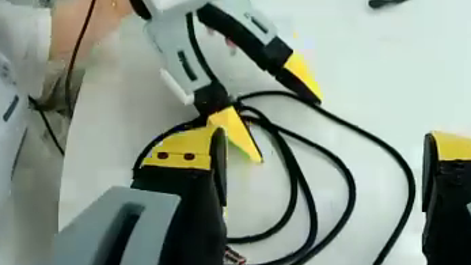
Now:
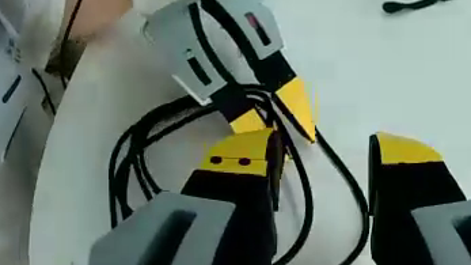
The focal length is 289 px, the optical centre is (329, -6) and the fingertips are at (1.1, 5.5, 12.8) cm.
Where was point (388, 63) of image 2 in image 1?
[383, 54]
